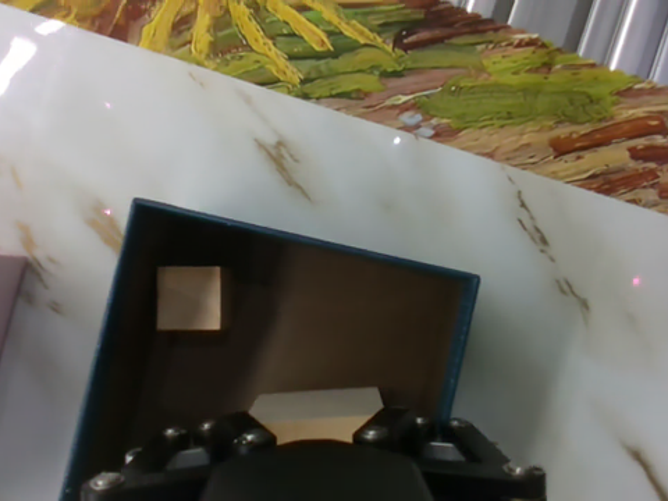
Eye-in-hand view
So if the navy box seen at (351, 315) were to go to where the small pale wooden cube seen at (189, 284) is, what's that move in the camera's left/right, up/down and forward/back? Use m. left: 0.077 / up: 0.017 / back: 0.026
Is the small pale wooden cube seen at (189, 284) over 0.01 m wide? yes
